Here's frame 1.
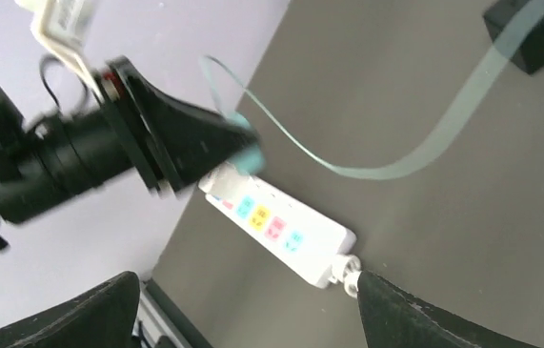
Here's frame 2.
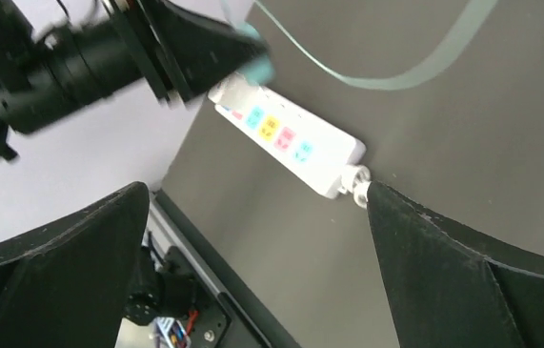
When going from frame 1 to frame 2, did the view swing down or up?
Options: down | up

down

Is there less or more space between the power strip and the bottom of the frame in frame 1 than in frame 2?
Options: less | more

less

